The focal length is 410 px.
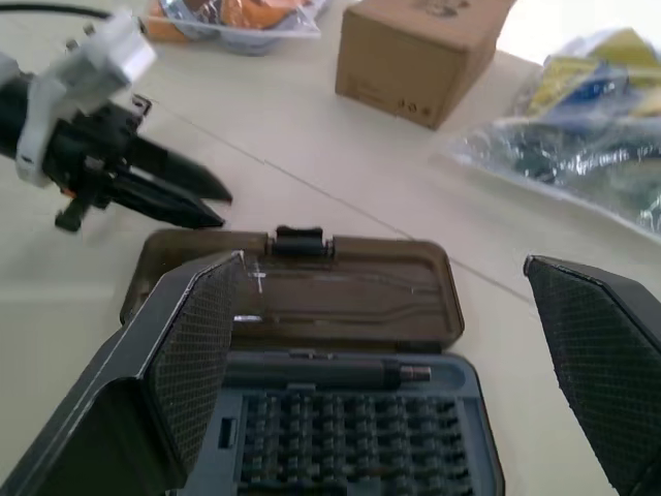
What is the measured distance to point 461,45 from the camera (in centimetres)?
37.8

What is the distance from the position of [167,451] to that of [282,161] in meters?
0.339

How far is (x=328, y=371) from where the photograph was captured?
0.759ft

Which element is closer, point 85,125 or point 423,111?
point 85,125

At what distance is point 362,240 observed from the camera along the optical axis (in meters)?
0.316

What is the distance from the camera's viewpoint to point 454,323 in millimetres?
272

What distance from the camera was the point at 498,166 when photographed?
1.208 feet

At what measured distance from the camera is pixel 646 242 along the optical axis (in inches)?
13.79

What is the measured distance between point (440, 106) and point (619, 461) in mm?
401

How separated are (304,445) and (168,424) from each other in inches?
6.48

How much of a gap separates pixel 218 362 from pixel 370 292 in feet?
0.677

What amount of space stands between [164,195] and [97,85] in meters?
0.081

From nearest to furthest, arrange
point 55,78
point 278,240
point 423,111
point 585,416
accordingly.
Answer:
point 585,416, point 55,78, point 278,240, point 423,111

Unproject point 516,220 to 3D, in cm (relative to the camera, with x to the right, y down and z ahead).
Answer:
(16.8, -2.4, 35.6)

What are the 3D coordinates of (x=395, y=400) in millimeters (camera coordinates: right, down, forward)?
(39, 85, 227)

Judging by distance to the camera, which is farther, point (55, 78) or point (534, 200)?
point (534, 200)

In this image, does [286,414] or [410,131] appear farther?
[410,131]

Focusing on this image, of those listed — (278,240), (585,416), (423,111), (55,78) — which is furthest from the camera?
(423,111)

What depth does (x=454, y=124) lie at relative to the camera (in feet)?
1.488

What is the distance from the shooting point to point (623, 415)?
0.066 m

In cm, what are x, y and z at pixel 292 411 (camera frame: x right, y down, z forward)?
(-1.7, 8.8, 21.9)

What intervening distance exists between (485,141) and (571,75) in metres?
0.141

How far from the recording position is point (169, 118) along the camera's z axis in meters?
0.413
